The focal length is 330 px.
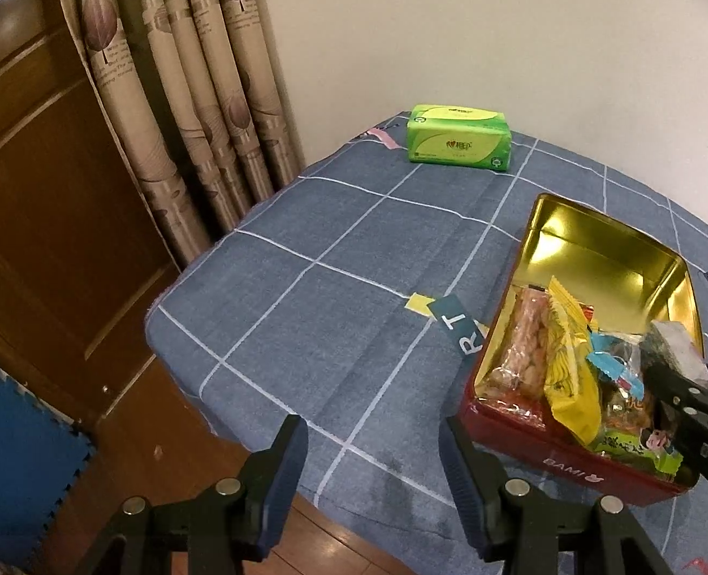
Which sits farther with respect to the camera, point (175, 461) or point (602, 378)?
point (175, 461)

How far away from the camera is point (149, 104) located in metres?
0.544

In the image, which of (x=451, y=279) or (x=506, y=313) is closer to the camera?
(x=506, y=313)

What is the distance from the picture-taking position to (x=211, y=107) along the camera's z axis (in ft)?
2.049

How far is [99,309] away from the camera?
0.714m

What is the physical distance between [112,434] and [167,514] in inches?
40.93

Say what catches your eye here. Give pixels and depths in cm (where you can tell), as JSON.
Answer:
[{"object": "blue checked tablecloth", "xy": [323, 295], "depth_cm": 28.2}, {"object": "tin", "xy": [610, 262], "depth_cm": 26.6}, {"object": "grey bar", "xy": [675, 344]}, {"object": "green tissue pack", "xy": [459, 144], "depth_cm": 38.1}, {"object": "wooden door", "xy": [27, 203]}]

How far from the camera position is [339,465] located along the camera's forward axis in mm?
184

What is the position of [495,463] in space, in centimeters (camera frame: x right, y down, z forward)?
(3.9, 4.8, 7.6)

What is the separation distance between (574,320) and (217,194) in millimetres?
769

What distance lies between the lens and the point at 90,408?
730 millimetres

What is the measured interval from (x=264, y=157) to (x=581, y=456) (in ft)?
2.957

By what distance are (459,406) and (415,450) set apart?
0.039m

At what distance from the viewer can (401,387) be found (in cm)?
21.4

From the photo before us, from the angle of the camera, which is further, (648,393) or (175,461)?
(175,461)

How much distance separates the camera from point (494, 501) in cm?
6.1

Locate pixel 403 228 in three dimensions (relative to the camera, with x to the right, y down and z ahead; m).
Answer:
(0.049, -0.060, 0.328)

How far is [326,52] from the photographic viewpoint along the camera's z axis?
60.0cm
